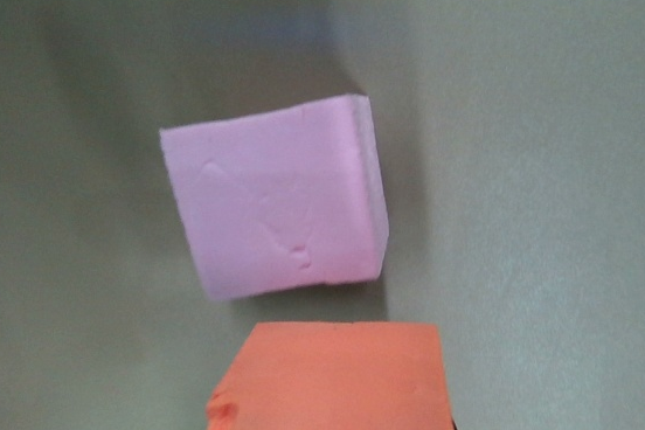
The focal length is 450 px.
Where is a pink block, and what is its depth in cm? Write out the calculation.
Location: (278, 191)
Endpoints: (264, 114), (291, 287)
Apparent size = √((291 - 264)² + (287 - 114)²) = 175 px
Real size ≈ 5.8 cm
Distance from the camera = focal length × real size / apparent size = 450 × 5.8 / 175 = 14.9 cm
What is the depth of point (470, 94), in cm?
19.1
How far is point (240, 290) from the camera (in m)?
0.160
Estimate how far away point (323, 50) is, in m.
0.191
